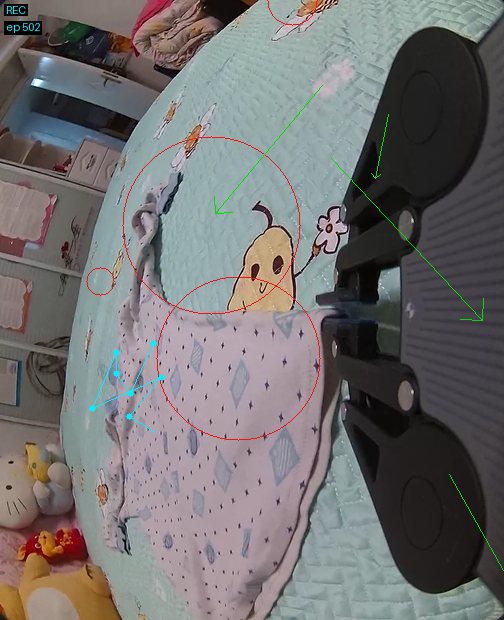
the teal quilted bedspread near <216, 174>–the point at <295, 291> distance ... 21.9 centimetres
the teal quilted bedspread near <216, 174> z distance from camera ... 33.0 centimetres
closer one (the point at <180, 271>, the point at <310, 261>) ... The point at <310, 261>
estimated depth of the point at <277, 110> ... 25.7 centimetres
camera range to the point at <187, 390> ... 26.6 centimetres
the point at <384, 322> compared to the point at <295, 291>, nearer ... The point at <384, 322>
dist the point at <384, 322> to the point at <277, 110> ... 25.7 centimetres
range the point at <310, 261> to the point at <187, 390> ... 16.8 centimetres
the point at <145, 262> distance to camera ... 41.3 centimetres
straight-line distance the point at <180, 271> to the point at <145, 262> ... 10.4 centimetres
